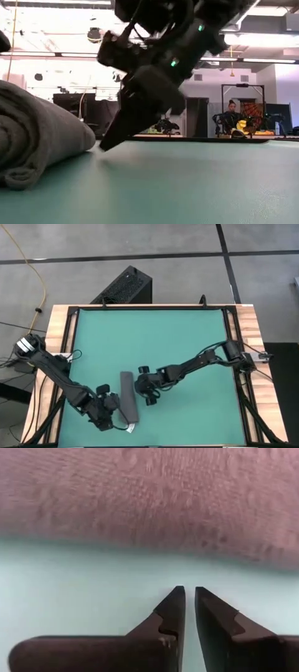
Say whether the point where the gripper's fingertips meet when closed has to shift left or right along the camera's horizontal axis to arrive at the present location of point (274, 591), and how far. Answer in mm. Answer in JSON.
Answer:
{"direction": "right", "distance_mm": 60}

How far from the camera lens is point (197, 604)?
0.09 m

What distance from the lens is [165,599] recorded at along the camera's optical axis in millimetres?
86

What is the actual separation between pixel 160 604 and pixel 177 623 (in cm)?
1.4

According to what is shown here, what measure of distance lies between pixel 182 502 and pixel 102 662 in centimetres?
7.4

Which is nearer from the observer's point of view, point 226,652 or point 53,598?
point 226,652

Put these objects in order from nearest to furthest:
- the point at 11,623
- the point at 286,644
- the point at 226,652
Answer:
the point at 286,644 < the point at 226,652 < the point at 11,623

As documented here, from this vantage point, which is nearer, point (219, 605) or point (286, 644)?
point (286, 644)

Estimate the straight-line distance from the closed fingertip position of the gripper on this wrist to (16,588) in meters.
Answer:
0.10

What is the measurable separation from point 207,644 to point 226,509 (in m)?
0.06

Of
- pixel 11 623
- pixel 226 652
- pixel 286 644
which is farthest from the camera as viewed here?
pixel 11 623

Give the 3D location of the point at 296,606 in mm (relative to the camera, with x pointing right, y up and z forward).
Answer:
(95, -30, 122)

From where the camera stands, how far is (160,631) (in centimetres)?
6.0

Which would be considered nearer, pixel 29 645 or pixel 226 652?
pixel 29 645

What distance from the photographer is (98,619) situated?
0.12 m

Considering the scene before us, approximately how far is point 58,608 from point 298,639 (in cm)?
11.8

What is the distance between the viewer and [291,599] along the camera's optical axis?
123mm

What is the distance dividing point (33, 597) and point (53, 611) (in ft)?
0.05

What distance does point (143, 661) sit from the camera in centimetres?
3.5

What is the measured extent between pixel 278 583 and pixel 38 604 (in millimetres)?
149

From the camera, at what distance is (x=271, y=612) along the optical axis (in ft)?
0.40

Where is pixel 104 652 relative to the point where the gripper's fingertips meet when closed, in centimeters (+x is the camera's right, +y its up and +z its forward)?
(-2.9, 0.3, -7.2)

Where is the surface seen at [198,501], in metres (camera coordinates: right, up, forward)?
(0.023, 0.027, 0.091)

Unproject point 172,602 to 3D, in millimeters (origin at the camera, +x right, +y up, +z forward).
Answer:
(9, -17, 82)

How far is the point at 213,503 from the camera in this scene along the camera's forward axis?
91mm

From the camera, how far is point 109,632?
11.7 cm
